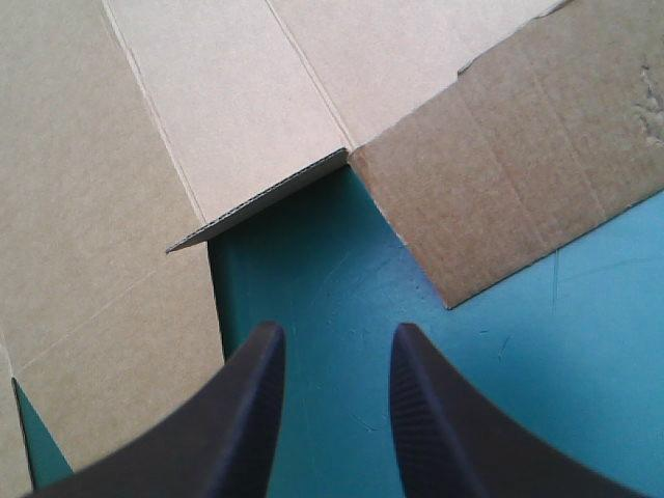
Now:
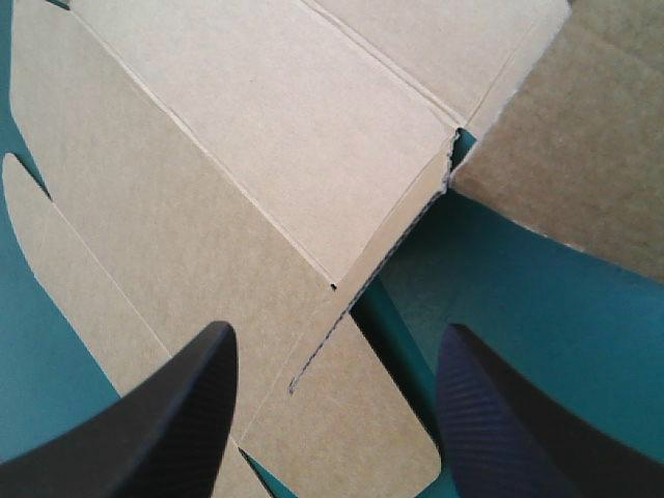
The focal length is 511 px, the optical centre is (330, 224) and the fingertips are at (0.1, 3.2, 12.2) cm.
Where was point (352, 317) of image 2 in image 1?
[208, 258]
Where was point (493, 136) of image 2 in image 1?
[387, 134]
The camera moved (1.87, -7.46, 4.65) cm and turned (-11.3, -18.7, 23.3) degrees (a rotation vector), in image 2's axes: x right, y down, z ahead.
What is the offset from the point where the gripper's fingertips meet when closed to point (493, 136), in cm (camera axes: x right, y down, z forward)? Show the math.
Same point in image 1: (387, 134)
Lens distortion: small
With the camera's turn undone = (387, 134) rotated by (11.3, 18.7, -23.3) degrees = (503, -41)
Shift in y = -41 - 136 = -177 px
Pixels from centre = -41 - 224 = -265 px
Depth = (focal length * move down - pixels from centre * move ahead) / shift = (511 * (-7.46) - (-265) * 4.65) / (-177) = (-3812.06 - (-1232.25)) / (-177) = -2579.81 / (-177) = 14.6 cm
Right of the camera = (x - centre x) * depth / focal length = (493 - 330) * 14.6 / 511 = 4.7 cm
Down from the camera = (y - centre y) * depth / focal length = (136 - 224) * 14.6 / 511 = -2.5 cm
Offset = (right, down, depth) - fingertips = (4.7, -2.5, 14.6) - (0.1, 3.2, 12.2) = (4.6, -5.7, 2.4) cm
Is that point where the fingertips would close? no
